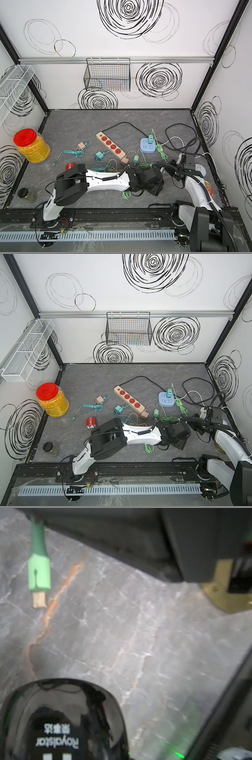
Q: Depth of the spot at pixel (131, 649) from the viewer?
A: 169 millimeters or so.
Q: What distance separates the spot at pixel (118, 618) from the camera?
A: The camera is 166 millimeters from the spot at pixel (118, 618).
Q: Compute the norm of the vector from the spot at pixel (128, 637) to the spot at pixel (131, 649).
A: Roughly 9 millimeters.
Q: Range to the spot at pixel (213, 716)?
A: The camera is 212 millimeters from the spot at pixel (213, 716).
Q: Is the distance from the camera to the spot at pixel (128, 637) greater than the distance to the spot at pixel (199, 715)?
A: No
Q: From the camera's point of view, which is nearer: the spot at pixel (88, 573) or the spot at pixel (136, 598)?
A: That would be the spot at pixel (88, 573).
